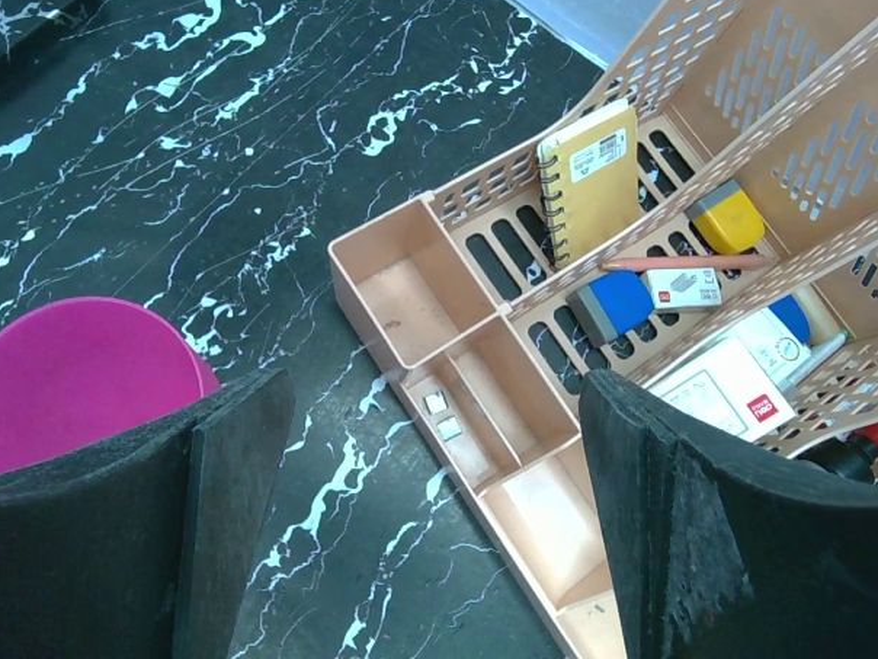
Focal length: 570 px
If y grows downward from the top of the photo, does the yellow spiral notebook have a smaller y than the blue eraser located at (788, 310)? yes
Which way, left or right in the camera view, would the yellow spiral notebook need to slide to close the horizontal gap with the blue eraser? right
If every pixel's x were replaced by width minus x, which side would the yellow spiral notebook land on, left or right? left
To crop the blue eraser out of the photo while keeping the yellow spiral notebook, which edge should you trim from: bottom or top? bottom
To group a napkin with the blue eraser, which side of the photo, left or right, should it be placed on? right
